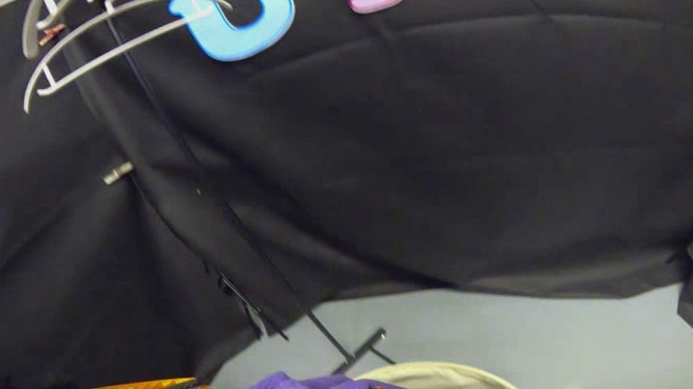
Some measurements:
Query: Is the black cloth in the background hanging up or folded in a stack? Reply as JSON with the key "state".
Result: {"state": "hanging up"}
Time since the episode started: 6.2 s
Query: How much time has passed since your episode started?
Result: 6.2 s
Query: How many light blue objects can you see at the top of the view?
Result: There is one light blue object at the top.
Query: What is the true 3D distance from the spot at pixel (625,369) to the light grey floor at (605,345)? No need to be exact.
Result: about 12 centimetres
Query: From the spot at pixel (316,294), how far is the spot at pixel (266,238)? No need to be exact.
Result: about 34 centimetres
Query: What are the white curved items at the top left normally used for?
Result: They are hangers, normally used for hanging up clothes.
